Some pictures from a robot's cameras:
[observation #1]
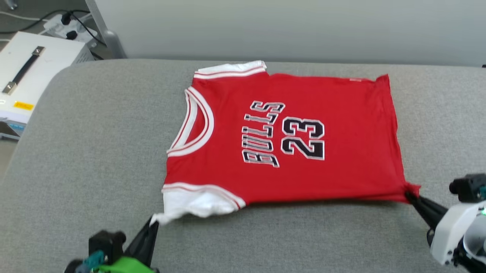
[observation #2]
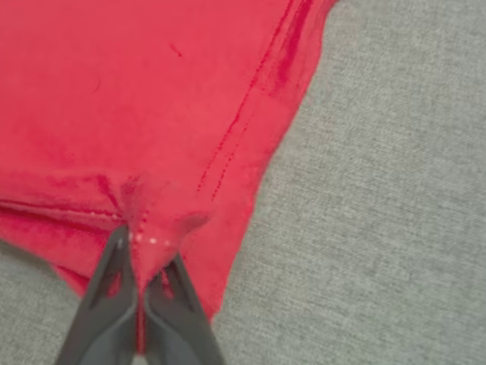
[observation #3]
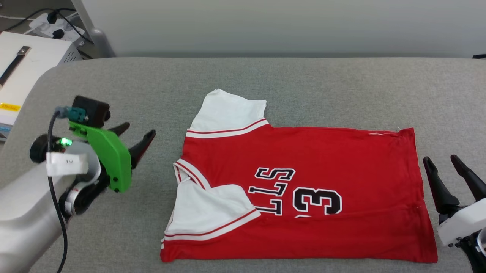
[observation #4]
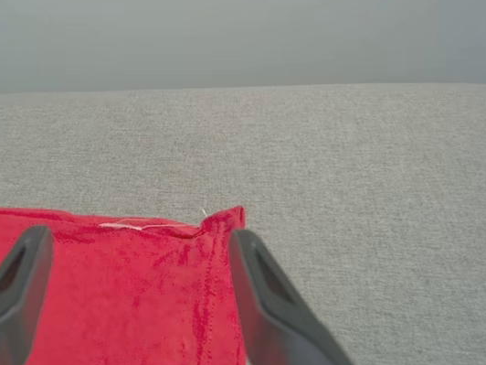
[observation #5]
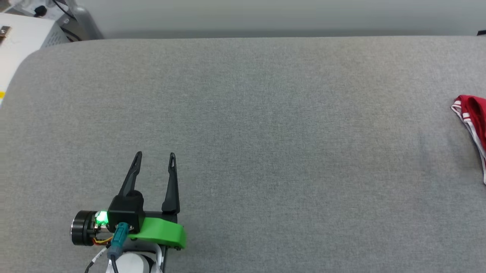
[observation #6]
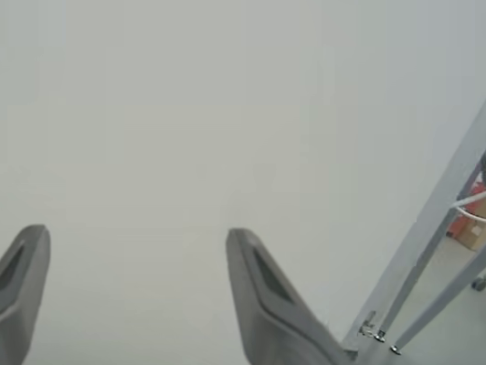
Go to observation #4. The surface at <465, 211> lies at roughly 31 centimeters from the camera.
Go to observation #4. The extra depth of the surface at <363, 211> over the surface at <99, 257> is 5 centimeters.
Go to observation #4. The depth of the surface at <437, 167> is 34 centimeters.
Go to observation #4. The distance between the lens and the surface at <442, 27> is 60 centimeters.
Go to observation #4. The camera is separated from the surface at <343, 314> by 24 centimeters.
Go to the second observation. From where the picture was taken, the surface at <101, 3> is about 19 centimeters away.
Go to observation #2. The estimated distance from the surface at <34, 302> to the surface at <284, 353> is 8 centimeters.
